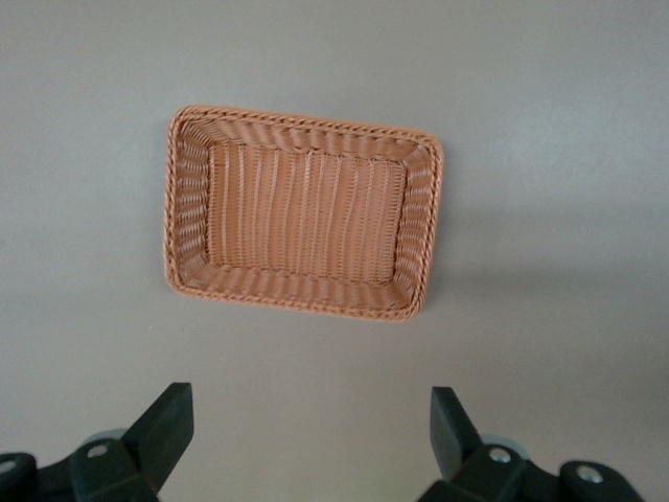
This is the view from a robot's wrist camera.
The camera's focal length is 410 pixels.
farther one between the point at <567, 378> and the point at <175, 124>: the point at <567, 378>
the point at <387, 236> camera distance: 571 mm
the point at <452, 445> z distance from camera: 122 mm
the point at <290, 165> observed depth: 558 mm
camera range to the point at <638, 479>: 634 mm
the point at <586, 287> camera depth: 584 mm
